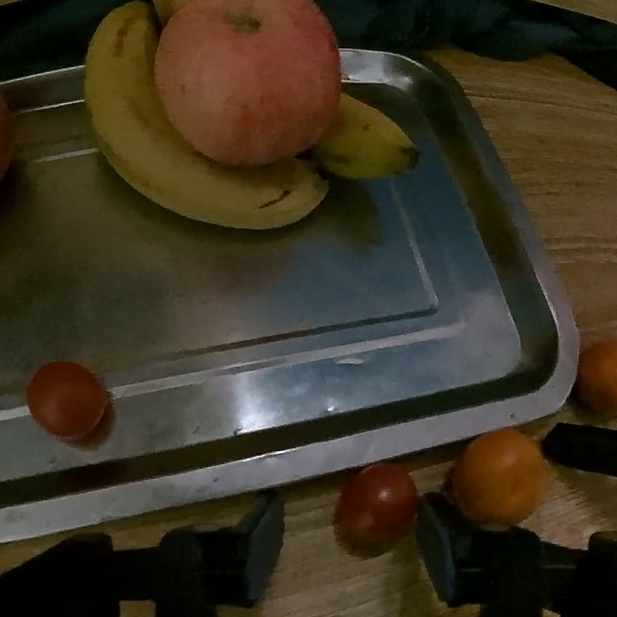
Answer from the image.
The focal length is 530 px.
Counting sideways only, which of the tomato seen at (376, 502) or the apple sits farther from the left side of the frame? The tomato.
To wedge a folded napkin into the gap between the tomato seen at (376, 502) and the apple, which side of the tomato seen at (376, 502) should it go against, from the camera's view: left or right? Left.
Rejecting the object shown lower in the frame, which of the tomato seen at (376, 502) or the apple would be chosen? The apple.
If you pan a magnifier upward starting at the photo's bottom edge, which of the tomato seen at (376, 502) or the apple does it pass over first? The tomato.
If something struck the tray seen at (489, 282) on its right as seen in the photo, would the tray seen at (489, 282) move toward the edge or the middle of the frame? The middle.
